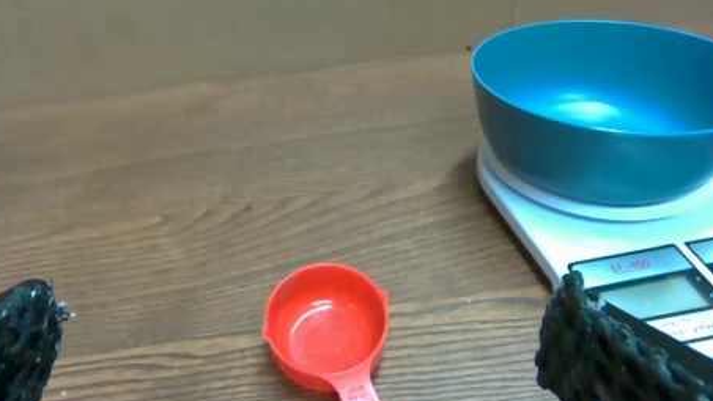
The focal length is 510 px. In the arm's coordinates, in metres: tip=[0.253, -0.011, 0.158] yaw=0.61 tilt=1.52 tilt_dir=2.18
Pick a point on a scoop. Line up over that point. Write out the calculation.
Scoop: pixel (326, 310)
Going straight down, the gripper lands: below the image
Error right in the image ≈ -0.001 m
Error up in the image ≈ 0.137 m
Image right, in the arm's axes = (cos(yaw), sin(yaw)) = (cos(0.61), sin(0.61)) = (0.820, 0.573)
Image up, in the arm's axes = (-sin(yaw), cos(yaw)) = (-0.573, 0.820)
Move = error right × image right + error up × image up = -0.001 × (0.820, 0.573) + 0.137 × (-0.573, 0.820) = (-0.079, 0.112) m
Goal = tip + move = (0.253, -0.011) + (-0.079, 0.112) = (0.174, 0.101) m
Distance to move = √((-0.079)² + 0.112²) = 0.137 m
Lined up to begin with (within 0.02 m)? 0.137 ≥ 0.02, so no
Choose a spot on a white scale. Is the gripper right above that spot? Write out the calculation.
White scale: pixel (696, 261)
Going straight down, the gripper lands: below the image
Error right in the image ≈ 0.208 m
Error up in the image ≈ 0.145 m
Image right, in the arm's axes = (cos(yaw), sin(yaw)) = (cos(0.61), sin(0.61)) = (0.820, 0.573)
Image up, in the arm's axes = (-sin(yaw), cos(yaw)) = (-0.573, 0.820)
Move = error right × image right + error up × image up = 0.208 × (0.820, 0.573) + 0.145 × (-0.573, 0.820) = (0.087, 0.238) m
Goal = tip + move = (0.253, -0.011) + (0.087, 0.238) = (0.340, 0.227) m
Distance to move = √(0.087² + 0.238²) = 0.253 m
Lined up (within 0.02 m)? 0.253 ≥ 0.02, so no
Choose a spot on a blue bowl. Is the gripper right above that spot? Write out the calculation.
Blue bowl: pixel (627, 104)
Going straight down, the gripper lands: below the image
Error right in the image ≈ 0.232 m
Error up in the image ≈ 0.275 m
Image right, in the arm's axes = (cos(yaw), sin(yaw)) = (cos(0.61), sin(0.61)) = (0.820, 0.573)
Image up, in the arm's axes = (-sin(yaw), cos(yaw)) = (-0.573, 0.820)
Move = error right × image right + error up × image up = 0.232 × (0.820, 0.573) + 0.275 × (-0.573, 0.820) = (0.033, 0.358) m
Goal = tip + move = (0.253, -0.011) + (0.033, 0.358) = (0.286, 0.347) m
Distance to move = √(0.033² + 0.358²) = 0.360 m
Lined up (within 0.02 m)? 0.360 ≥ 0.02, so no
